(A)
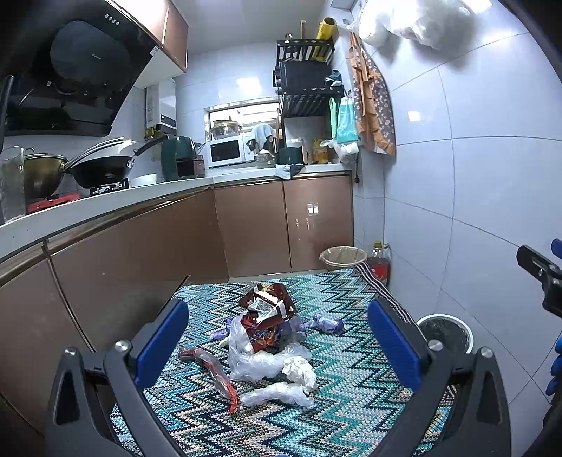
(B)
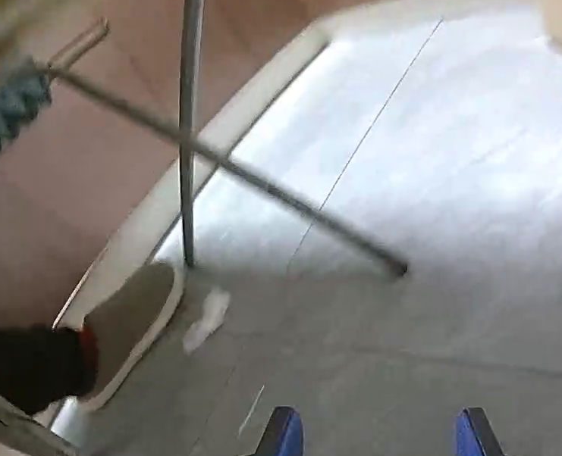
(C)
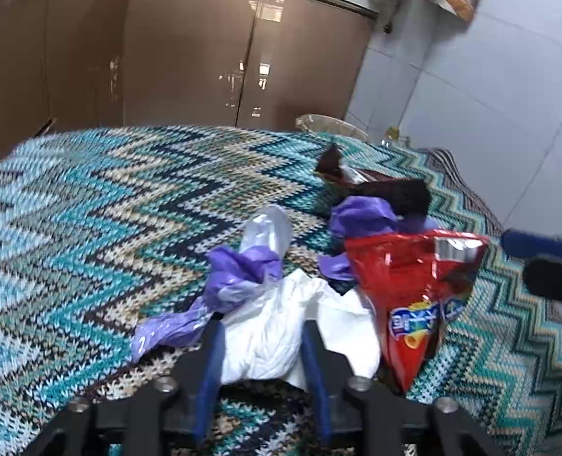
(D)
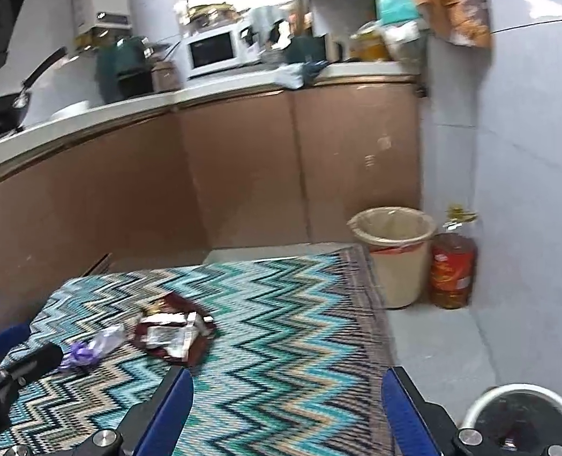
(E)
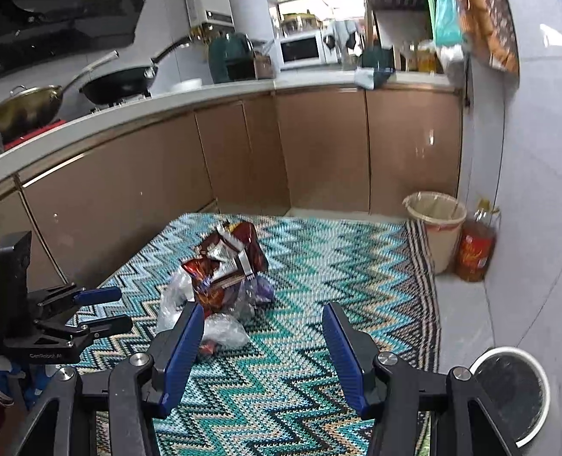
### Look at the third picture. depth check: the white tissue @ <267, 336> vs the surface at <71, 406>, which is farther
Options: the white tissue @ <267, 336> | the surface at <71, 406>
the white tissue @ <267, 336>

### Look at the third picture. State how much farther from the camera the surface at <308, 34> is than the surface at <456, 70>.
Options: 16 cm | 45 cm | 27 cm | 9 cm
16 cm

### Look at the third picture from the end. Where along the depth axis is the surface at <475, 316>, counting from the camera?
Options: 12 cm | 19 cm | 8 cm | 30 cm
19 cm

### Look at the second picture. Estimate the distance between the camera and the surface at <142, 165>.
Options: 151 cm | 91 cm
91 cm

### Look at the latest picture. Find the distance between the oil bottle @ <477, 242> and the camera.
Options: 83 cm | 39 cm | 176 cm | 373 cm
83 cm

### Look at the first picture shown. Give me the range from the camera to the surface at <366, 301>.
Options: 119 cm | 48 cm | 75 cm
48 cm

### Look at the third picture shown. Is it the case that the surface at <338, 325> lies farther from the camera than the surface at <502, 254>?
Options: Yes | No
No

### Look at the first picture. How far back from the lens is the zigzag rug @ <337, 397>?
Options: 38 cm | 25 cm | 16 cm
25 cm

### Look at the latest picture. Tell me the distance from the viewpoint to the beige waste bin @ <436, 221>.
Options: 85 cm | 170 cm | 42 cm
85 cm

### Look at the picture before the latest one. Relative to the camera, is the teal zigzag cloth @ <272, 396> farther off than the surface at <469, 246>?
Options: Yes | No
No

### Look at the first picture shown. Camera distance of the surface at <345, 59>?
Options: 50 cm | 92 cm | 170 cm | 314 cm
92 cm

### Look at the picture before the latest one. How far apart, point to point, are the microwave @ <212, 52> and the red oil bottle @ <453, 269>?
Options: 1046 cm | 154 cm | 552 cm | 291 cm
154 cm

